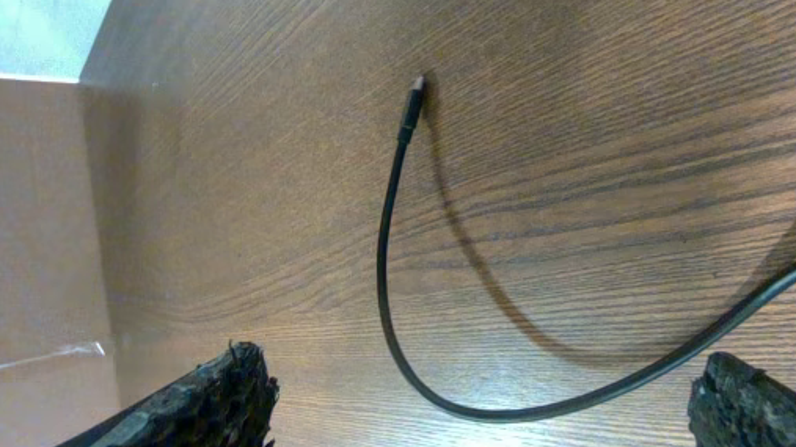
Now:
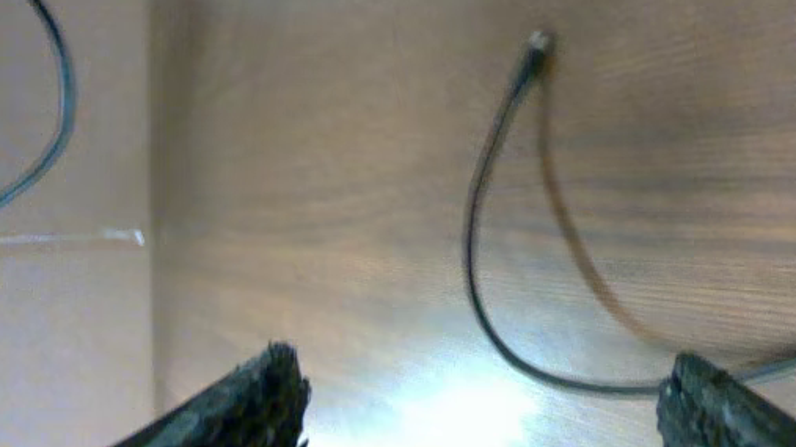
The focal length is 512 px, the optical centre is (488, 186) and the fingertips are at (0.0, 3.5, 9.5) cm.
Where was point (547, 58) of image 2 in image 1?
[427, 97]
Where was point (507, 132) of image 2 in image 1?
[407, 174]
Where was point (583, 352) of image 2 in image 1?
[509, 379]
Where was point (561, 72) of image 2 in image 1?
[442, 108]
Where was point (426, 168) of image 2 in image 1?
[345, 224]
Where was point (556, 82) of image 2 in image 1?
[440, 118]
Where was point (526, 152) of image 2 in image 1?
[427, 190]
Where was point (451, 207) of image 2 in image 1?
[372, 258]
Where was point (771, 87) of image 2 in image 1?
[616, 86]
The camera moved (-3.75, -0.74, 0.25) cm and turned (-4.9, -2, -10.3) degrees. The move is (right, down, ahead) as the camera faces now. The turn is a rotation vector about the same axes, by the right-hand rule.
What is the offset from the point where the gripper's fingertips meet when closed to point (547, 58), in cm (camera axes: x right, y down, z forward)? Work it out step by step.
Match in image 1: (427, 97)
Lens distortion: small
Corrected for the turn = (427, 97) rotated by (4.9, 2, 10.3) degrees = (465, 44)
Shift in x = 465 - 547 = -82 px
Pixels from centre = 465 - 488 = -23 px
Depth = (focal length · move right - pixels from centre · move ahead) / shift = (512 · (-3.75) - (-23) · 0.25) / (-82) = (-1920 - (-5.75)) / (-82) = -1914.25 / (-82) = 23.3 cm
Right of the camera = (x - centre x) · depth / focal length = (547 - 488) · 23.3 / 512 = 2.7 cm
Down from the camera = (y - centre y) · depth / focal length = (58 - 186) · 23.3 / 512 = -5.8 cm
Offset = (right, down, depth) - fingertips = (2.7, -5.8, 23.3) - (0.0, 3.5, 9.5) = (2.7, -9.3, 13.8) cm
Between the fingers? no
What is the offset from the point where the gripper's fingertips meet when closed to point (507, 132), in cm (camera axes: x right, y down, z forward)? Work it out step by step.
Match in image 1: (407, 174)
Lens distortion: small
Corrected for the turn = (407, 174) rotated by (4.9, 2, 10.3) degrees = (432, 118)
Shift in x = 432 - 507 = -75 px
Pixels from centre = 432 - 488 = -56 px
Depth = (focal length · move right - pixels from centre · move ahead) / shift = (512 · (-3.75) - (-56) · 0.25) / (-75) = (-1920 - (-14)) / (-75) = -1906 / (-75) = 25.4 cm
Right of the camera = (x - centre x) · depth / focal length = (507 - 488) · 25.4 / 512 = 0.9 cm
Down from the camera = (y - centre y) · depth / focal length = (132 - 186) · 25.4 / 512 = -2.7 cm
Offset = (right, down, depth) - fingertips = (0.9, -2.7, 25.4) - (0.0, 3.5, 9.5) = (0.9, -6.2, 15.9) cm
Between the fingers? no
